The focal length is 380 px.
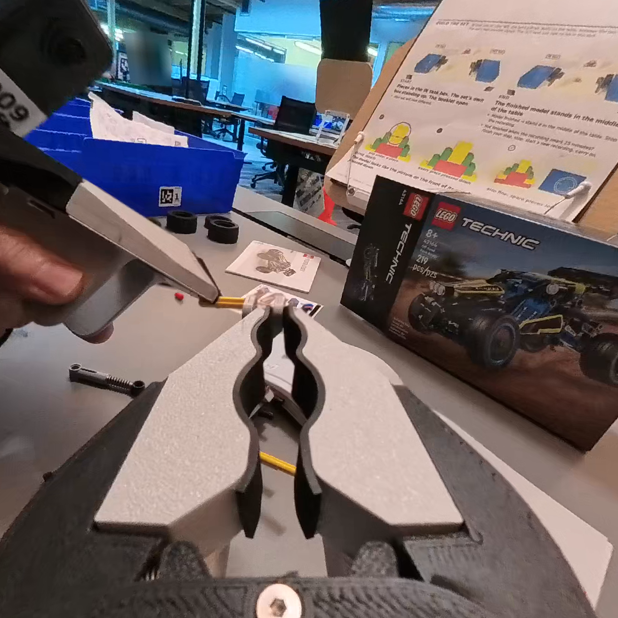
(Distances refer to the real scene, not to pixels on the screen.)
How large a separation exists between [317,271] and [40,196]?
1.334ft

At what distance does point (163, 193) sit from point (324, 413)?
578 millimetres

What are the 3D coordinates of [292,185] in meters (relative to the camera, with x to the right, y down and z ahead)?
(-0.131, -0.829, 2.717)

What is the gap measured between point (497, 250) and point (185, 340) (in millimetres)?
262

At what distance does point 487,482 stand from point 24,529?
0.081 meters

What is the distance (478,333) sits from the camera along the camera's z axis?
33.5 cm

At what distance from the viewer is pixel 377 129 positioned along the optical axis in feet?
1.742

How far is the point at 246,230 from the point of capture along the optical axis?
0.634m

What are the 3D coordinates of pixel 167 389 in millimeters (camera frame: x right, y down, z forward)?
(-35, 20, 88)

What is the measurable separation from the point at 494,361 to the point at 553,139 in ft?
0.809

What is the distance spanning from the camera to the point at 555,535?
0.217 m

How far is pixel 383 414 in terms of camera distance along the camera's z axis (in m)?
0.085

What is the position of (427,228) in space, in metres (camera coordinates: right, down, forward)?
(0.102, -0.068, 0.353)

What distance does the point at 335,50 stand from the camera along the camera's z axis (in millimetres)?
1991

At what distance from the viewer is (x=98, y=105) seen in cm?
65.5

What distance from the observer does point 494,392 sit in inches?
13.13

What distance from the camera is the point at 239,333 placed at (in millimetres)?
113

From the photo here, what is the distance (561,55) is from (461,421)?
1.307ft
